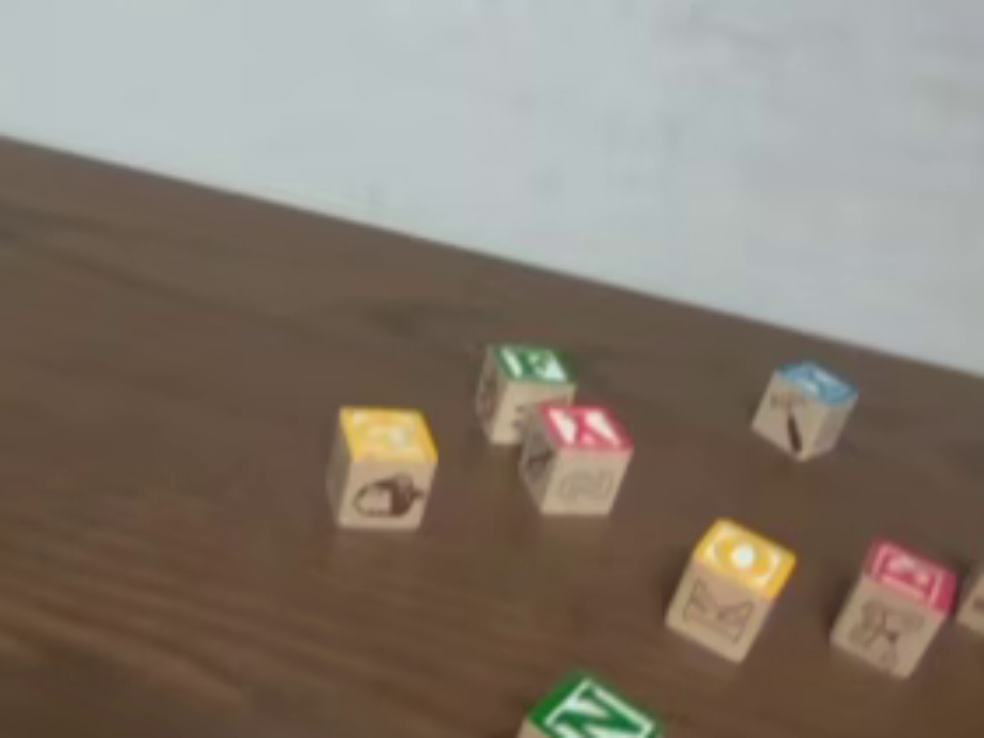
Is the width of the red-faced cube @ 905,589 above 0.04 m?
no
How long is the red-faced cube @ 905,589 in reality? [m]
Around 0.042 m, longest side.
